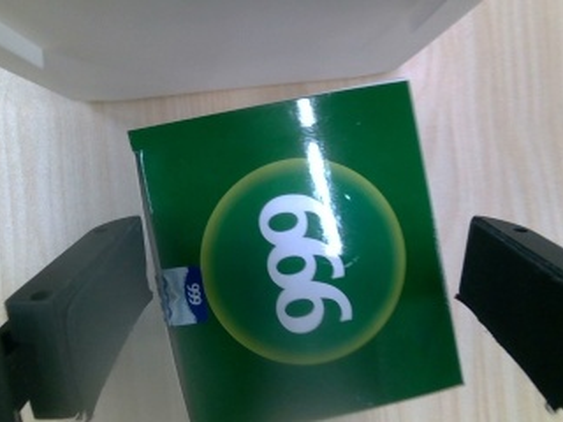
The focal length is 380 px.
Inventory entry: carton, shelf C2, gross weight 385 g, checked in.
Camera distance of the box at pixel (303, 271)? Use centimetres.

It's about 10.0 centimeters away.

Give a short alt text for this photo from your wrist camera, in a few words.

Green box between black gripper jaws

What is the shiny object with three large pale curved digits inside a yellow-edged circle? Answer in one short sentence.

It is a green box.

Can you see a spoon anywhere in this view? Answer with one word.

No

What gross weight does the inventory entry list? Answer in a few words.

385 g

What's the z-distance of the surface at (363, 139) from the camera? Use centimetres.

10.0 centimeters.

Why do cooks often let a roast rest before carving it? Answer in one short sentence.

Resting helps the meat hold on to its juices when it is cut.

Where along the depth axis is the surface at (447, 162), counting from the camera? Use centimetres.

I'd estimate 17.8 centimeters.

